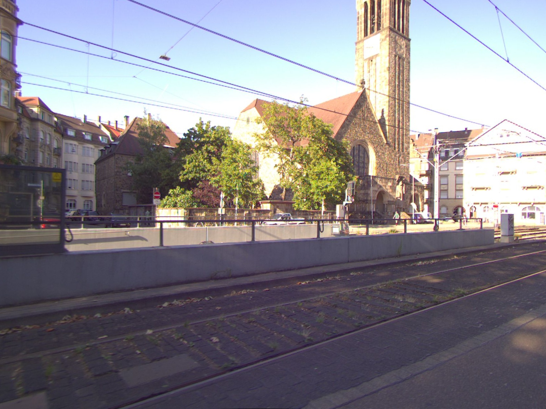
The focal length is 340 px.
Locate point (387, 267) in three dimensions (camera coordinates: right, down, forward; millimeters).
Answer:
(2782, 1483, 8261)

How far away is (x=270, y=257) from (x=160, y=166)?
116 ft

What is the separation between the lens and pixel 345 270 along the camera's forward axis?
781cm

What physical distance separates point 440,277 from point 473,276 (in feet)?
2.38

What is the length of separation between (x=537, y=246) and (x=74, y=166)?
7709 centimetres

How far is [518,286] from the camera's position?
6.37 m

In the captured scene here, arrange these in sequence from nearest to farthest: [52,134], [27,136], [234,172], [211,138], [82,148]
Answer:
[234,172]
[211,138]
[27,136]
[52,134]
[82,148]

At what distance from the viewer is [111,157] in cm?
4726

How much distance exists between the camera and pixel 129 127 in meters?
51.7

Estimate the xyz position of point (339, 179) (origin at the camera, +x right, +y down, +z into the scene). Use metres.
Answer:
(6.45, -2.31, 32.81)

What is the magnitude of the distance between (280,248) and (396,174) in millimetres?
58128

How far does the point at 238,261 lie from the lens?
6719 millimetres

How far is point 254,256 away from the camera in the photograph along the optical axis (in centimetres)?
700

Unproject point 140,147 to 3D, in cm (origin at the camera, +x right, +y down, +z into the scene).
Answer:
(-1829, -764, 4599)

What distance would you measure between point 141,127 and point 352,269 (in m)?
44.7

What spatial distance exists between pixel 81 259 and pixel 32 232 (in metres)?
7.91

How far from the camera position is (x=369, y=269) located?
8.02 meters

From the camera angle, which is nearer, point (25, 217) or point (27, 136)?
point (25, 217)

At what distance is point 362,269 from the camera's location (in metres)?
7.91

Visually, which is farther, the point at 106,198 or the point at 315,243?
the point at 106,198

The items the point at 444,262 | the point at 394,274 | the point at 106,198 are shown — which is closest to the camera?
the point at 394,274

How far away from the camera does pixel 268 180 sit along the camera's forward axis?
5280 cm
